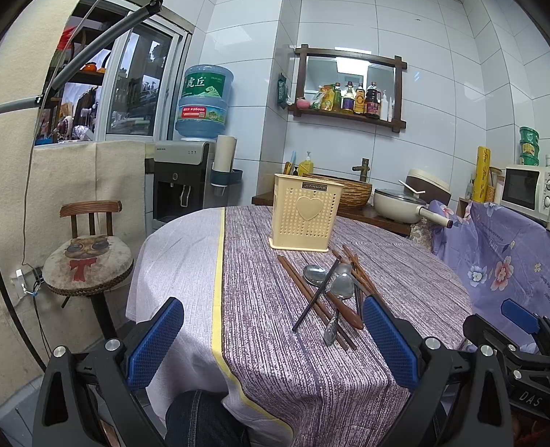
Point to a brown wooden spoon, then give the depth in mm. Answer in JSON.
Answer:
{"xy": [347, 312], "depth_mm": 251}

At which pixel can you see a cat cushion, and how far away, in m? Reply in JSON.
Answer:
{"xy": [87, 261], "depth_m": 0.453}

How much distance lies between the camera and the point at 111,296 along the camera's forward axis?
0.80 metres

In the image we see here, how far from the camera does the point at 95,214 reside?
2.165 feet

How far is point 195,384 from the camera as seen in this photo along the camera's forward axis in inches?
9.07

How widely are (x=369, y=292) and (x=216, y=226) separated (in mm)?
404

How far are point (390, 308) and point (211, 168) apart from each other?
906 millimetres

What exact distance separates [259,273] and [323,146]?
1224 millimetres

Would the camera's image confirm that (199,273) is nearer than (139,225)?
Yes

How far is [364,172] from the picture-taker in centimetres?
125.6

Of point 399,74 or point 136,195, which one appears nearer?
point 136,195

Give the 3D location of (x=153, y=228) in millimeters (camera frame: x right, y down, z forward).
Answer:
(-654, 20, 1077)

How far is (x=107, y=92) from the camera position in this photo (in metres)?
0.63

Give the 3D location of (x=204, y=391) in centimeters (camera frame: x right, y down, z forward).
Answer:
(-9.7, 23.2, 23.3)

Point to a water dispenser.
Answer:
(185, 178)

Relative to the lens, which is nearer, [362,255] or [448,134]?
[362,255]

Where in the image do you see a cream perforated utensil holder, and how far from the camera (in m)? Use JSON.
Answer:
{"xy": [306, 215], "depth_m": 0.459}

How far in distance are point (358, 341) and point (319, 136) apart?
53.78 inches

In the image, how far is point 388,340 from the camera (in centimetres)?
7.6

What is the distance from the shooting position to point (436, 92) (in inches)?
40.25

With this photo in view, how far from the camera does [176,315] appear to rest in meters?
0.10
